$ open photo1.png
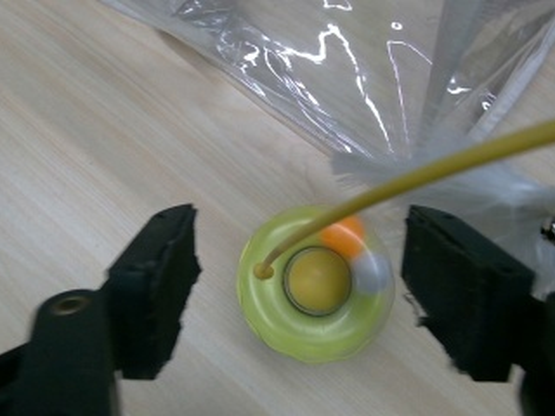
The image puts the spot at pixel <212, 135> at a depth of 273 mm.
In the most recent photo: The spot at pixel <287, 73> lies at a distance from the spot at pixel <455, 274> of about 233 mm.
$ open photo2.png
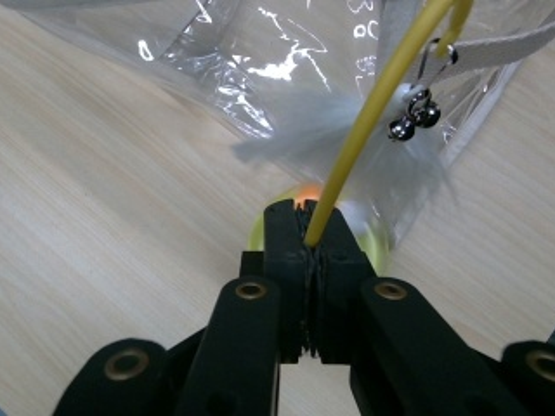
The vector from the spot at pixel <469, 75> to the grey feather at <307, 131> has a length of 136 mm.
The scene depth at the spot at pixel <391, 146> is 294 mm.
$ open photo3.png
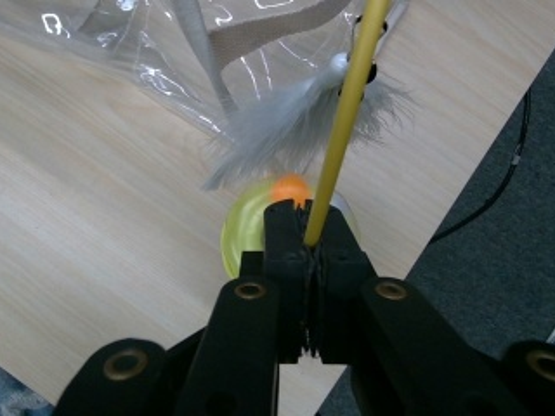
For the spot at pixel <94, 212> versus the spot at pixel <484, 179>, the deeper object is the spot at pixel <484, 179>.
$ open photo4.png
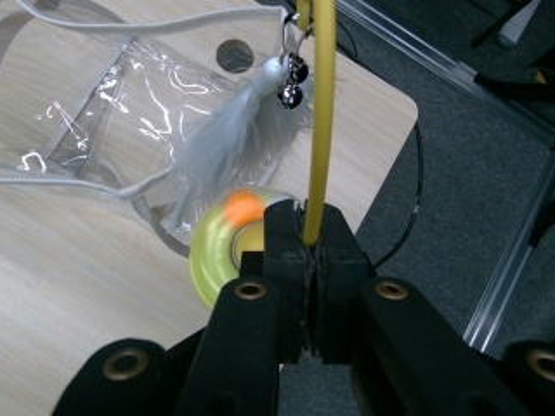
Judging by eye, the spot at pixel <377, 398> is 68 mm from the camera.
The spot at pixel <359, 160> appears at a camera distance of 495 mm.
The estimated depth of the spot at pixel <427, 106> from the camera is 1260 mm.
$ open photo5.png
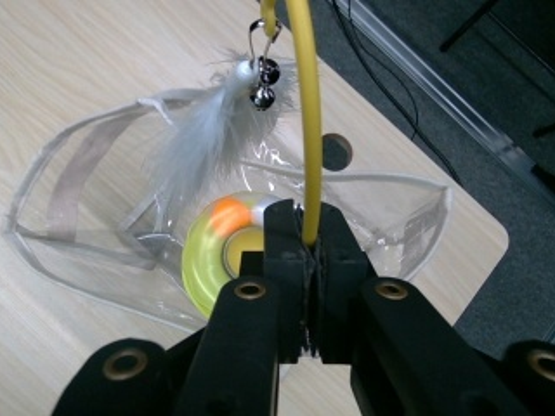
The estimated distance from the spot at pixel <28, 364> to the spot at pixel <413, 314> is 448 mm.
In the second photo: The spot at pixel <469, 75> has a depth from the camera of 303 mm.
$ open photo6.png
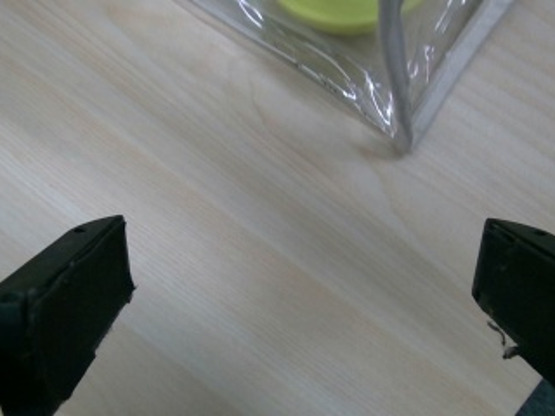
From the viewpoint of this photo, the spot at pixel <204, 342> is 200 mm away.
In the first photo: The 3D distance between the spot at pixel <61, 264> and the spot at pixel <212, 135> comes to 141 mm.
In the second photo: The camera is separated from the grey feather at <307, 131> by 298 mm.
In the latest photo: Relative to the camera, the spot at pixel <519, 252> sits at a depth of 79 mm.
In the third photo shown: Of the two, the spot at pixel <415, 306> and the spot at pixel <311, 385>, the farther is the spot at pixel <311, 385>.
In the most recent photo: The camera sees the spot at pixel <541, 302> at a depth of 74 mm.
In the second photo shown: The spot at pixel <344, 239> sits 93 mm from the camera.
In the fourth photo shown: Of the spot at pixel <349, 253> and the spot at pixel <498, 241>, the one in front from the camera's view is the spot at pixel <349, 253>.
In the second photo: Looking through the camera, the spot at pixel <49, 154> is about 297 mm away.
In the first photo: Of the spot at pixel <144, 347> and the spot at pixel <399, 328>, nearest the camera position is the spot at pixel <144, 347>.
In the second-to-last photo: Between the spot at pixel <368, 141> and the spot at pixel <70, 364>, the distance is 431 mm.
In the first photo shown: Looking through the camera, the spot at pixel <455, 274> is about 78 mm away.
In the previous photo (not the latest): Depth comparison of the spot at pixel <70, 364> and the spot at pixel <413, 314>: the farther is the spot at pixel <70, 364>.
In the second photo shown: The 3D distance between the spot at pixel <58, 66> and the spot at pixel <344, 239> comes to 321 mm.
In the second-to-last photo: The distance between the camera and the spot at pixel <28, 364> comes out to 382 mm.
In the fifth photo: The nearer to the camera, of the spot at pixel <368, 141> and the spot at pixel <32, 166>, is the spot at pixel <32, 166>.
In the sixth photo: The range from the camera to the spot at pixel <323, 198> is 199 mm.
